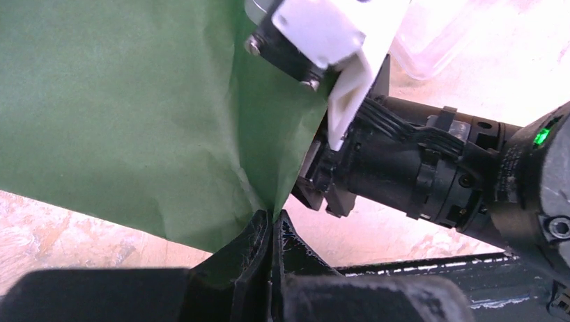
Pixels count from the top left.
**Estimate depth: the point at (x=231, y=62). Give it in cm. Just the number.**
18.3

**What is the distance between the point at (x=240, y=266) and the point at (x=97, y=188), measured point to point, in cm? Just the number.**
15.2

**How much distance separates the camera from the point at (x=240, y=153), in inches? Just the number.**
7.1

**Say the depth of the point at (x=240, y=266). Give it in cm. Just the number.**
7.9

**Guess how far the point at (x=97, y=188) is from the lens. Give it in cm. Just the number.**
18.8

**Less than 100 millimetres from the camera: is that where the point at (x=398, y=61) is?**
no

